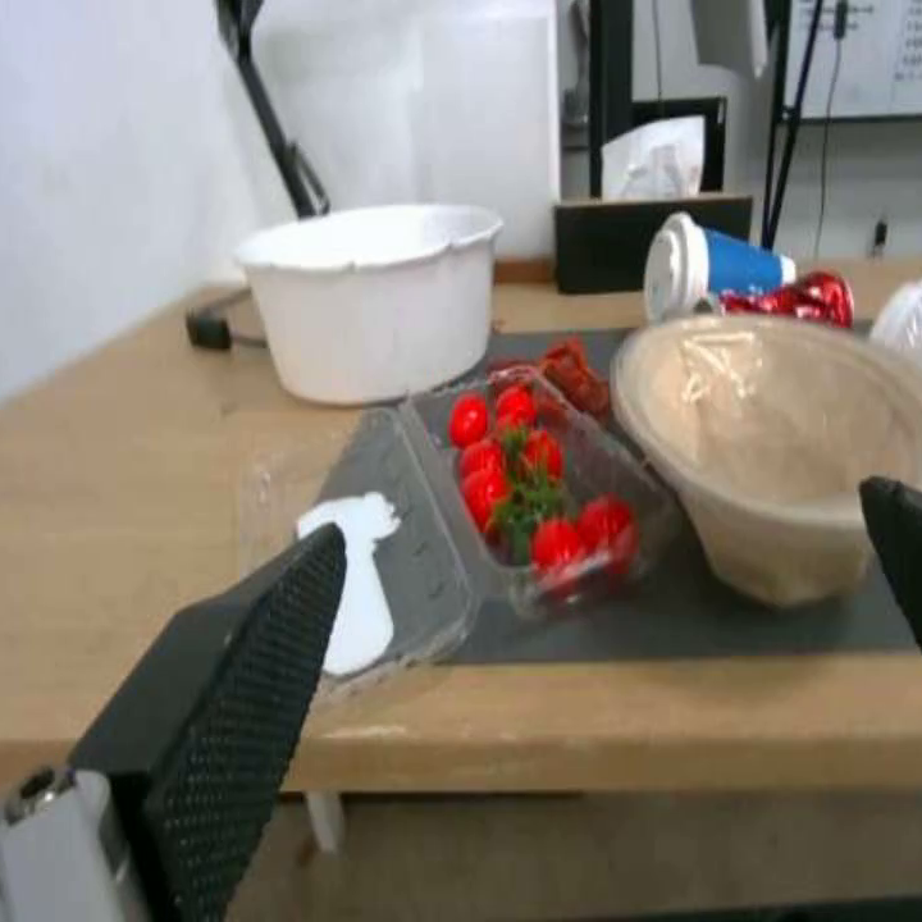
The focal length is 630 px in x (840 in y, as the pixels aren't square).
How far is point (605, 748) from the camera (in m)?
0.245
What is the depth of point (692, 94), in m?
2.653
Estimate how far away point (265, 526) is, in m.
0.363
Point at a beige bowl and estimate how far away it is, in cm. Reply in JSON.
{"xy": [762, 414], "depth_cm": 37.2}
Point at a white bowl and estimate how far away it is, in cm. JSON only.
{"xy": [374, 296], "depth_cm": 46.4}
